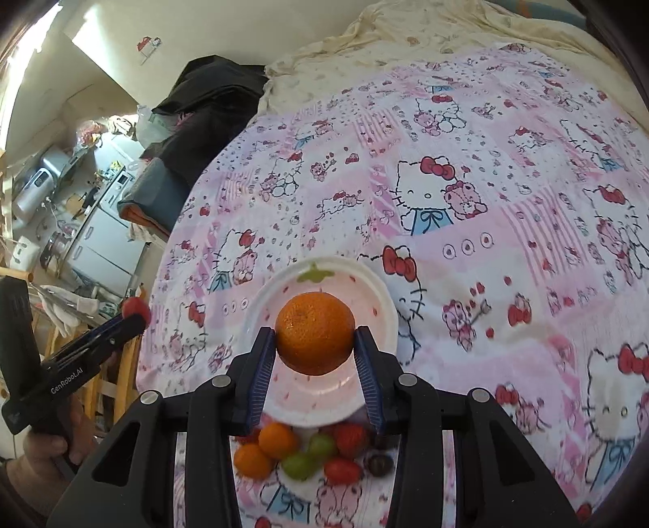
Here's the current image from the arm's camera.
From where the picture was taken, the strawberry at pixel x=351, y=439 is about 185 millimetres away.
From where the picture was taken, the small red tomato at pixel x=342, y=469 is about 169 millimetres away.
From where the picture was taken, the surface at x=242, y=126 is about 937 millimetres away.
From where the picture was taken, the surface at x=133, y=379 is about 1132 millimetres away.
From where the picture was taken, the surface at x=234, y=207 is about 489 millimetres away.
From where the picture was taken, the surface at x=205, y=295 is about 390 millimetres away.
